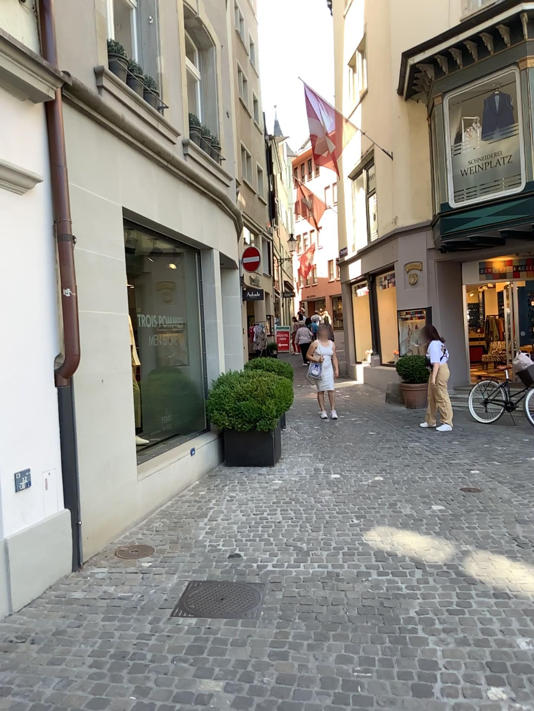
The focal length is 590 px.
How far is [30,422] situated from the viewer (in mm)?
3703

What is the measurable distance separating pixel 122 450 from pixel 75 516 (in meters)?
0.83

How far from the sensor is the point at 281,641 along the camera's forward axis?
3.06 meters

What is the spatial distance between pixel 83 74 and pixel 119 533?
3.54 m

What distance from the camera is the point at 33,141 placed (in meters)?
3.77

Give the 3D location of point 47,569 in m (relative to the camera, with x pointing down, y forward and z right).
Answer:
(1.38, 3.77, -1.41)

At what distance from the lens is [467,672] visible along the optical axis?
108 inches

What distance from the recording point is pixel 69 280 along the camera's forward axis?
3957 millimetres

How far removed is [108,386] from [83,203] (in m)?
1.42

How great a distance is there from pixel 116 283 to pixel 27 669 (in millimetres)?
2867

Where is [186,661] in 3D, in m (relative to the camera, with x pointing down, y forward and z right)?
(1.51, 2.90, -0.40)

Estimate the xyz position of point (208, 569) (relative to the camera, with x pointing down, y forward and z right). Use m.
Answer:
(1.47, 4.02, -0.40)

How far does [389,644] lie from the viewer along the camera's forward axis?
300 centimetres

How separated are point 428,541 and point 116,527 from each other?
2402mm

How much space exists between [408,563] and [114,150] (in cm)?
392

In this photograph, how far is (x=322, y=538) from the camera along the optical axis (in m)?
4.50

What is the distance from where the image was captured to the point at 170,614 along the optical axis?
340 centimetres

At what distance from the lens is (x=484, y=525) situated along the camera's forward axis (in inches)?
182
